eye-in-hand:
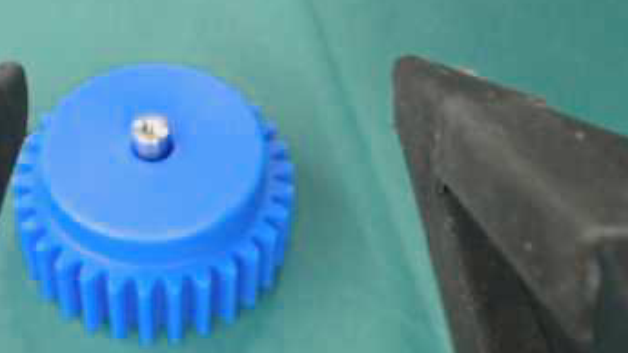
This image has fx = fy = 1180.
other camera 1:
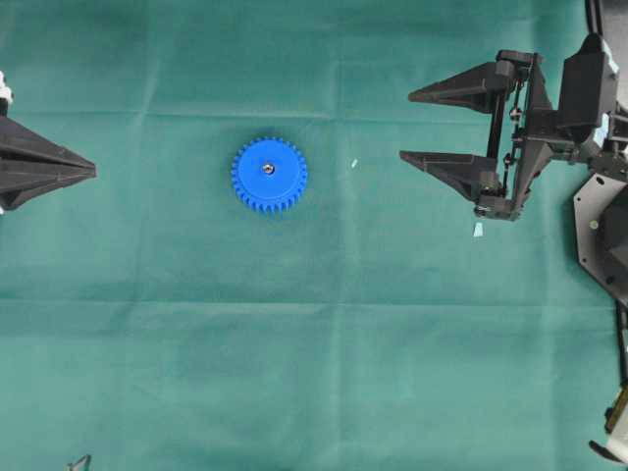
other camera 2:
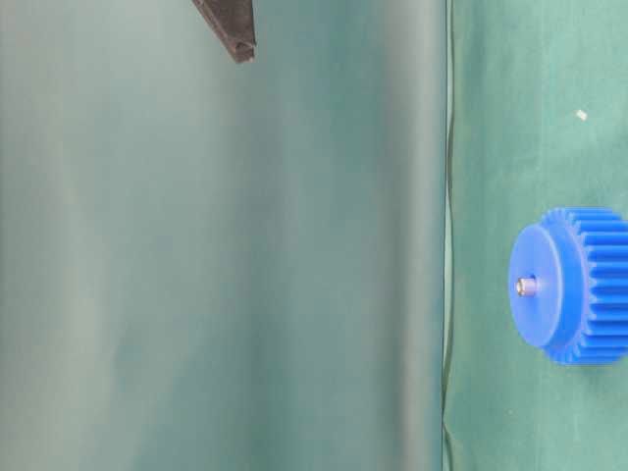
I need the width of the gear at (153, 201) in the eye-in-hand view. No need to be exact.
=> Approx. 3 inches.
